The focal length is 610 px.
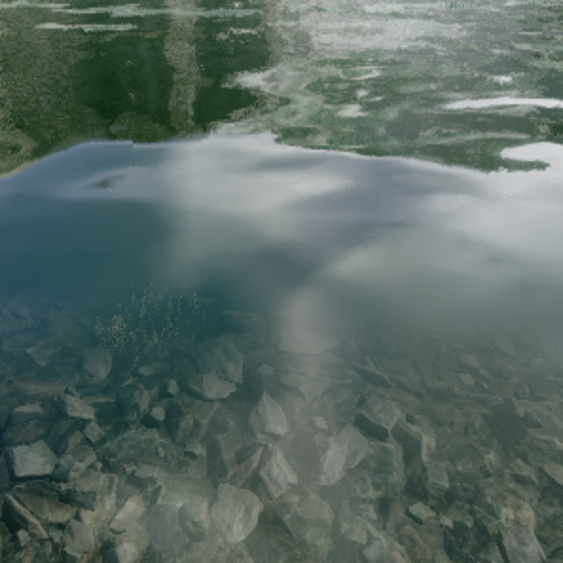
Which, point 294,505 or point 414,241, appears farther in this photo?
point 414,241

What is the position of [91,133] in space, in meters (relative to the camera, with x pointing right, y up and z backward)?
(-1.09, 0.86, -3.37)

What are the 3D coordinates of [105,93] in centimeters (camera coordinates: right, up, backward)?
(-101, 108, -330)

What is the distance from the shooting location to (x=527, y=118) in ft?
15.9

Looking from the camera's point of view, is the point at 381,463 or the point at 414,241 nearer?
the point at 381,463

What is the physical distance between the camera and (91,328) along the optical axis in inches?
95.4

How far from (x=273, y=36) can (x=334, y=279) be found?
4.38m

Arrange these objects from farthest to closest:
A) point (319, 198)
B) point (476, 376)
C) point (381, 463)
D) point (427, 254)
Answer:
point (319, 198) → point (427, 254) → point (476, 376) → point (381, 463)

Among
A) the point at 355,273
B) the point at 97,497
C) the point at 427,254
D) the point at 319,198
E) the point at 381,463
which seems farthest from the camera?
the point at 319,198

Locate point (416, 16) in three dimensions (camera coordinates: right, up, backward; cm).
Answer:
(186, 367, -788)

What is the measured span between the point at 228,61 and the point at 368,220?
9.55ft

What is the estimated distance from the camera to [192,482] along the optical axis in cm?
195

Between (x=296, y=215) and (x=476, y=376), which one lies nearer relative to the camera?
(x=476, y=376)

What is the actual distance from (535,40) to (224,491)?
732 cm

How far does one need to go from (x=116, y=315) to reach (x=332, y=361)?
832 mm

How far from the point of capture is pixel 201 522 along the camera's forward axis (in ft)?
5.98

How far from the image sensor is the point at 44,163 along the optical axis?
3.39 m

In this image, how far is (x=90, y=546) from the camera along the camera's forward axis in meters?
1.77

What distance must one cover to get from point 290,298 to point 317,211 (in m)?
0.80

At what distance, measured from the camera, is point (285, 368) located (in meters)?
2.33

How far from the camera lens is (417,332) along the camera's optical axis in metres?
2.59

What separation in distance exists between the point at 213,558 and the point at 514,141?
3.78 m

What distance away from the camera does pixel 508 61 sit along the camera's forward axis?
21.1 feet
